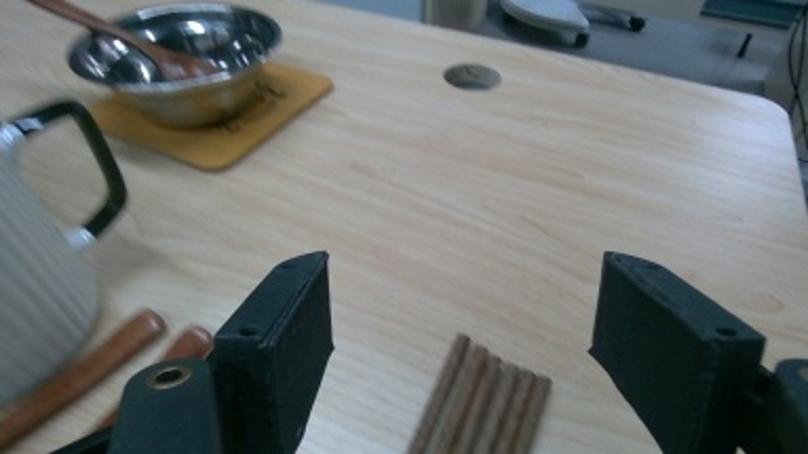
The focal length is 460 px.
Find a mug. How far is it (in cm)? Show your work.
Position in the image: (39, 298)
Edges: (52, 104), (52, 374)
Size in pixels = 374 - 104 = 270 px
Actual size: about 11.2 cm
Distance = focal length * actual size / size in pixels = 460 * 11.2 / 270 = 19.1 cm
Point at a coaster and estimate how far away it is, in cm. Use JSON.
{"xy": [209, 148], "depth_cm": 30.4}
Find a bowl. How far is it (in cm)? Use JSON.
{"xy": [222, 32], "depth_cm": 35.5}
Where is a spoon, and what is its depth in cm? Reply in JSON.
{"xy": [178, 66], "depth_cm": 32.2}
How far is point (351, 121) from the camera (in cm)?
33.9
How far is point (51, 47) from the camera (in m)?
0.41
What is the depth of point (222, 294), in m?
0.23
